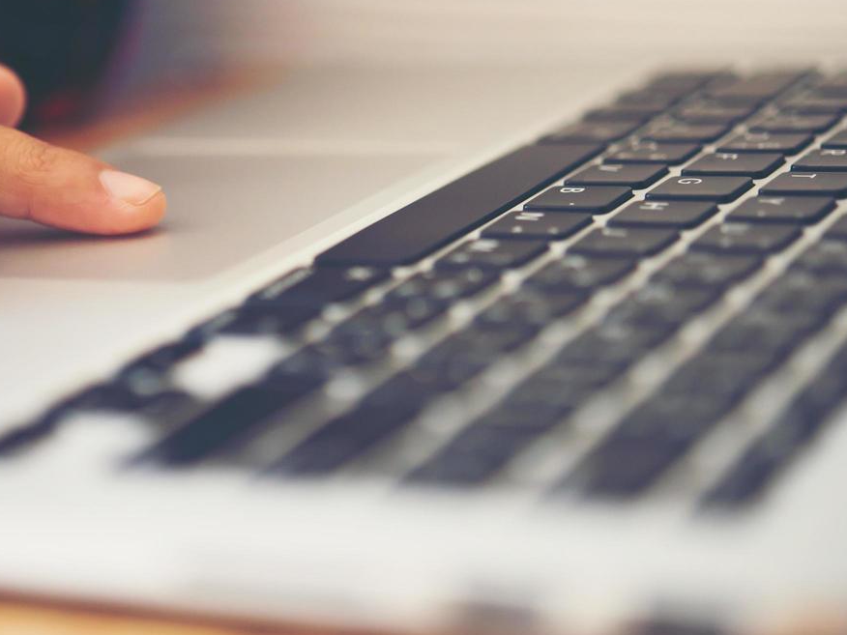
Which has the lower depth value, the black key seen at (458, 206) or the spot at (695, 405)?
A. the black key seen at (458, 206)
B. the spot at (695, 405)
B
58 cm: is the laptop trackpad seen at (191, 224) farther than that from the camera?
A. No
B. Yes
A
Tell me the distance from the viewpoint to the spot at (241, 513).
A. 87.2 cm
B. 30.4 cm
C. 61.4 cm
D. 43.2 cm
B
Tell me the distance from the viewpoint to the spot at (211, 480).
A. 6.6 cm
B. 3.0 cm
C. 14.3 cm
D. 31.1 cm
D
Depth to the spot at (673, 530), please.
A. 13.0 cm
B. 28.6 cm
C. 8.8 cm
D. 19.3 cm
B
